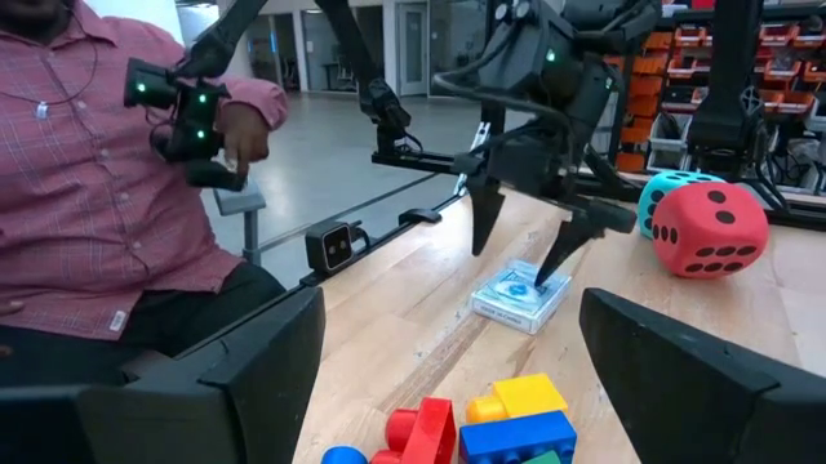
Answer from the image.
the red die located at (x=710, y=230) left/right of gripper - right
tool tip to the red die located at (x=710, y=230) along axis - 10.9 inches
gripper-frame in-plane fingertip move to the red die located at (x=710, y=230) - 10.7 inches to the right, 3.2 inches down
